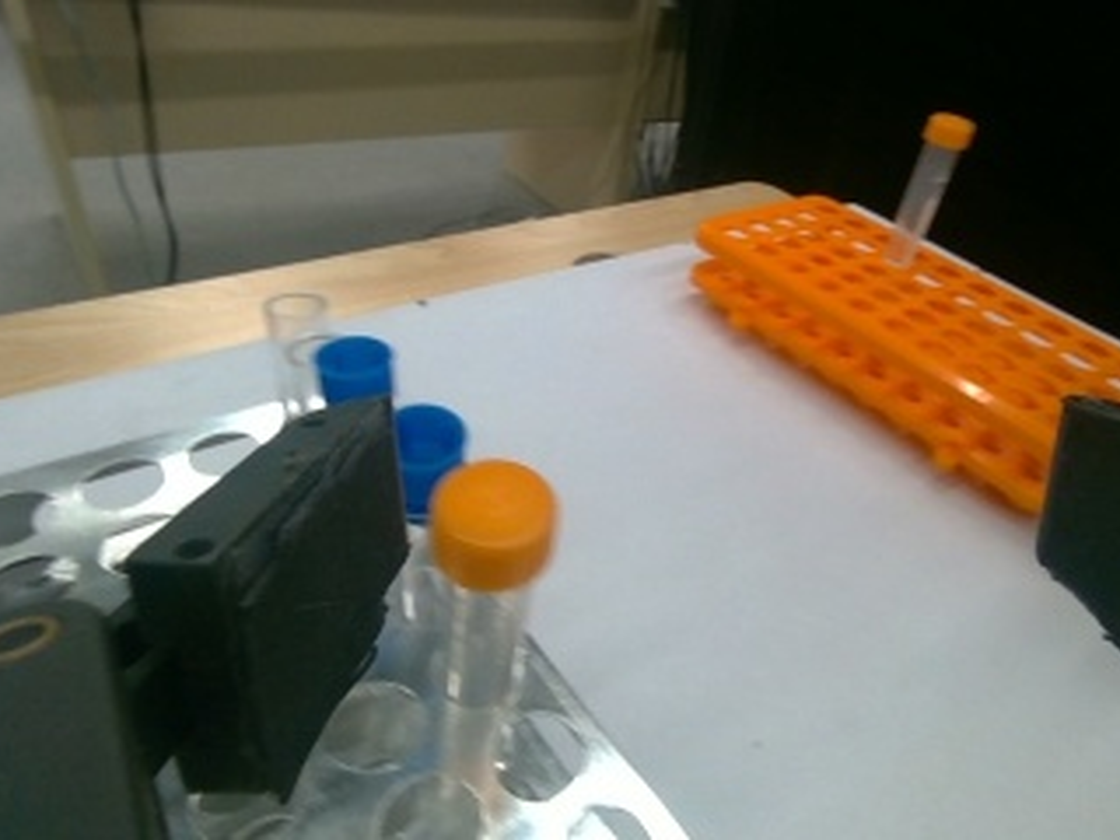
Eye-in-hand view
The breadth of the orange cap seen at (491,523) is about 0.020 meters.
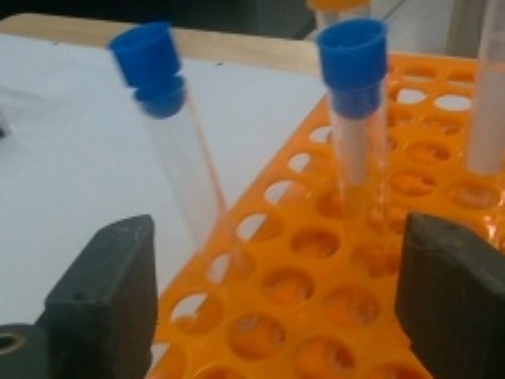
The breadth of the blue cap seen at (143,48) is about 0.014 meters.
